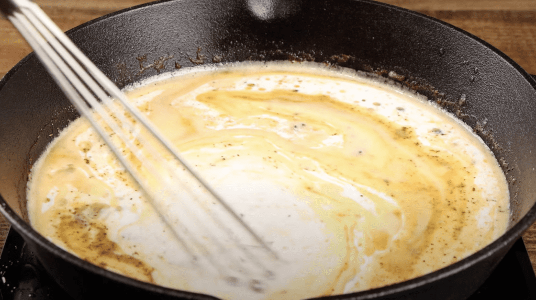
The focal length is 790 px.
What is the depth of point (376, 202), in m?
0.366
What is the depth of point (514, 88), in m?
0.374
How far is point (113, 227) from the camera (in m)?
0.353
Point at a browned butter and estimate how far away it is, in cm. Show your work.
Position in the image: (285, 182)
Edge pixels: (31, 182), (504, 182)
Size in pixels = 504 - 31 = 473 px
Real size ≈ 22.5 cm
Distance from the camera = focal length · real size / size in pixels = 790 · 22.5 / 473 = 37.6 cm
